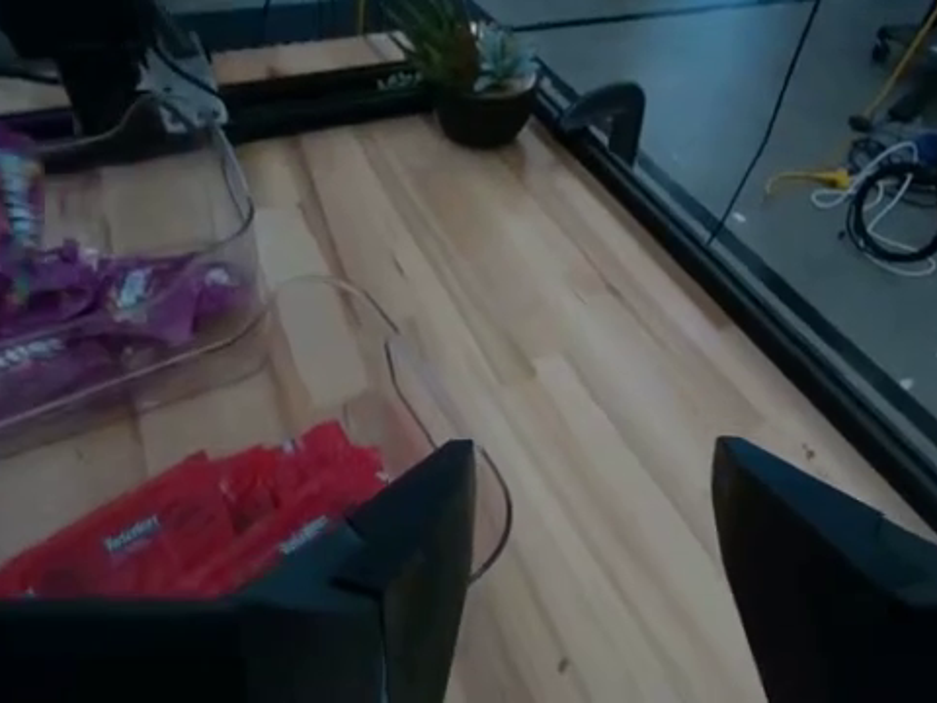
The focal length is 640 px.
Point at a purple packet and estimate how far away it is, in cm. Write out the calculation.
Pixel: (2, 381)
Edge pixels: (17, 344), (40, 404)
Size in pixels = √((40 - 17)² + (404 - 344)²) = 64 px
Real size ≈ 3.6 cm
Distance from the camera = focal length · real size / size in pixels = 640 · 3.6 / 64 = 36.0 cm
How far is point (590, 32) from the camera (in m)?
3.03
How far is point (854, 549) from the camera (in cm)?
6.7
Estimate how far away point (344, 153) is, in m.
0.56
